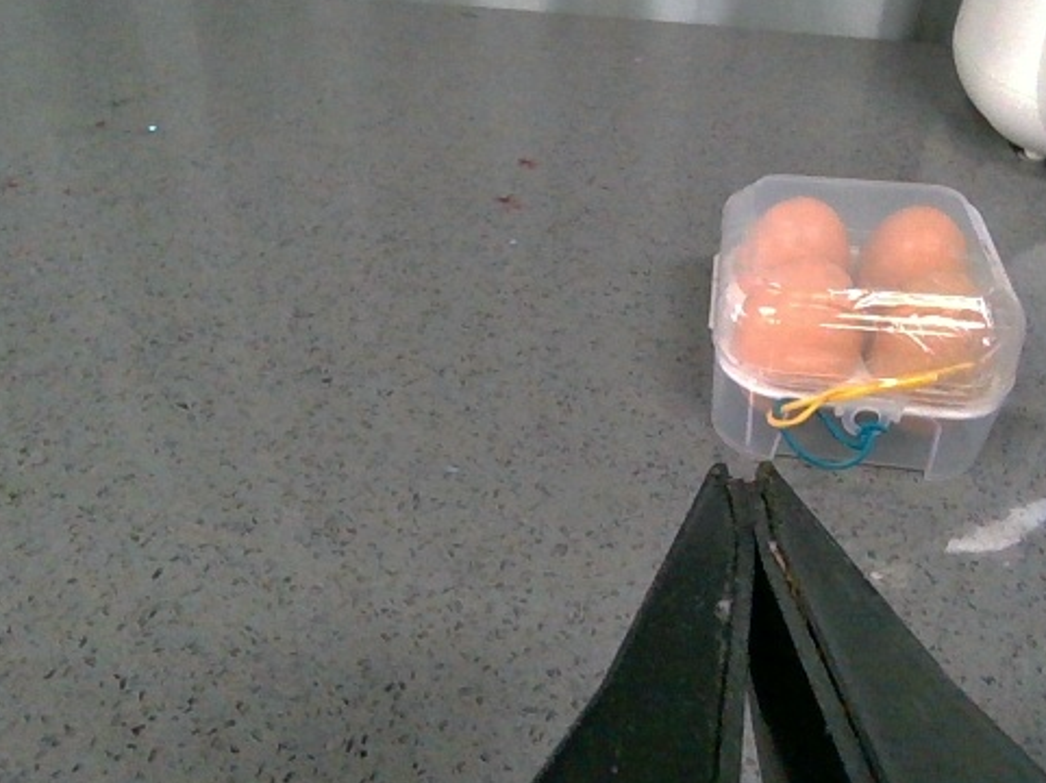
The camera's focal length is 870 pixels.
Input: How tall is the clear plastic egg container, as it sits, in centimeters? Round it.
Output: 6
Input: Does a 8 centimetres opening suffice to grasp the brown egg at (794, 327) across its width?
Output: Yes
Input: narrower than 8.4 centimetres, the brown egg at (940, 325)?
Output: Yes
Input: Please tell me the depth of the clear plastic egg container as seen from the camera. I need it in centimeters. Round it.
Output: 27
